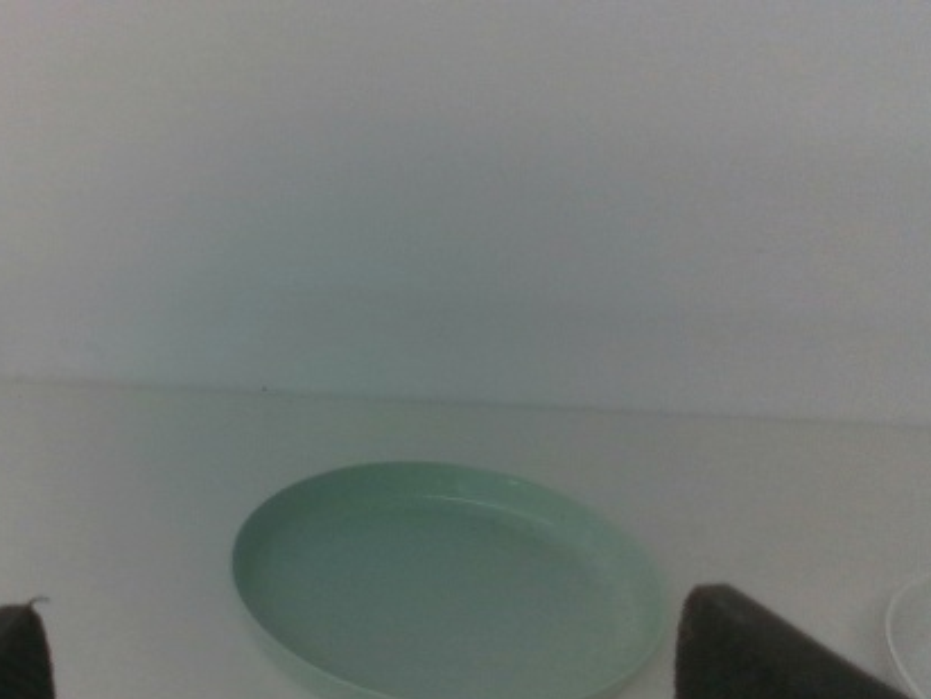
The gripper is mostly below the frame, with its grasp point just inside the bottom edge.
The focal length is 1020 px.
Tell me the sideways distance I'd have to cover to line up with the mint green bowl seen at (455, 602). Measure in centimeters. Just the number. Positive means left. -5
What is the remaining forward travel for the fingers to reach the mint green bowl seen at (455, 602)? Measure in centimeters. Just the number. 30
